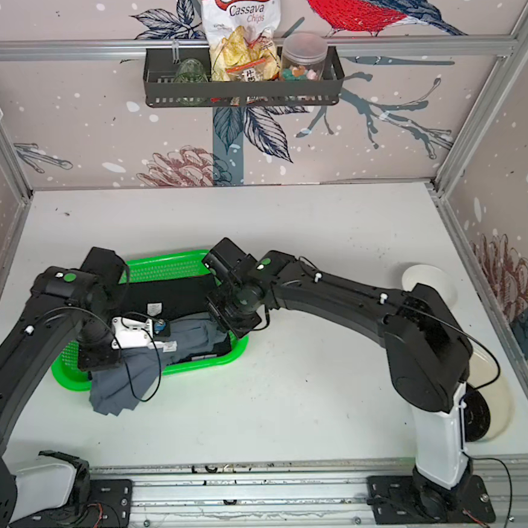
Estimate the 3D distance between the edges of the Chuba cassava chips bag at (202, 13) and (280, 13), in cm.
16.6
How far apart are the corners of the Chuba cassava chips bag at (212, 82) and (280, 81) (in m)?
0.143
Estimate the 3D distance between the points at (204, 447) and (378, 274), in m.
0.552
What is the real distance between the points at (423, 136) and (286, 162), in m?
0.372
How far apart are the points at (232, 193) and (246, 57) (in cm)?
47.3
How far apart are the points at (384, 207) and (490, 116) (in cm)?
32.7
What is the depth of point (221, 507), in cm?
75.2
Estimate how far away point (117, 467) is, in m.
0.804
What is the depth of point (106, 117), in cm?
111.9
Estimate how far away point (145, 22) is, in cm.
94.0
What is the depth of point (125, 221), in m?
1.209
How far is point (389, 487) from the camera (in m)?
0.755
